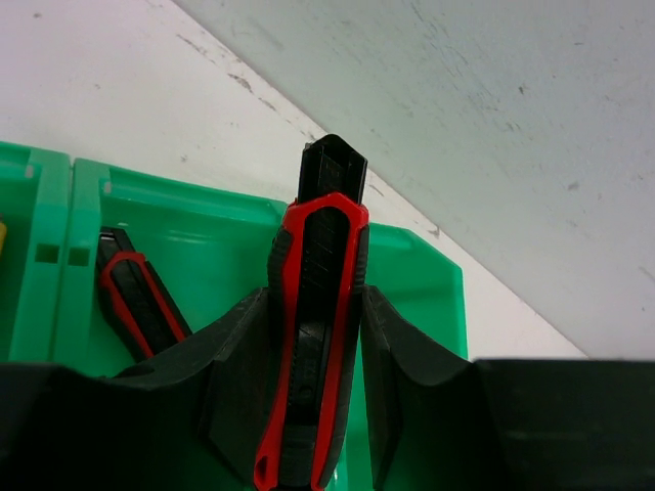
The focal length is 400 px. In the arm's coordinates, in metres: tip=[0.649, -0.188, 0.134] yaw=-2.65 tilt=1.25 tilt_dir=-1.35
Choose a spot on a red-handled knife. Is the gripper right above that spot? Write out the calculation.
Red-handled knife: pixel (313, 338)
Going straight down, the gripper lands at: (314, 294)
Error right in the picture ≈ -0.009 m
Error up in the picture ≈ -0.017 m
Picture right, in the arm's axes = (cos(yaw), sin(yaw)) = (cos(-2.65), sin(-2.65)) = (-0.882, -0.472)
Picture up, in the arm's axes = (-sin(yaw), cos(yaw)) = (0.472, -0.882)
Move = error right * picture right + error up * picture up = -0.009 * (-0.882, -0.472) + (-0.017) * (0.472, -0.882) = (0.000, 0.019) m
Goal = tip + move = (0.649, -0.188) + (0.000, 0.019) = (0.649, -0.169) m
Length of the move = sqrt(0.000^2 + 0.019^2) = 0.019 m
Lined up (within 0.02 m)? 0.019 < 0.02, so yes
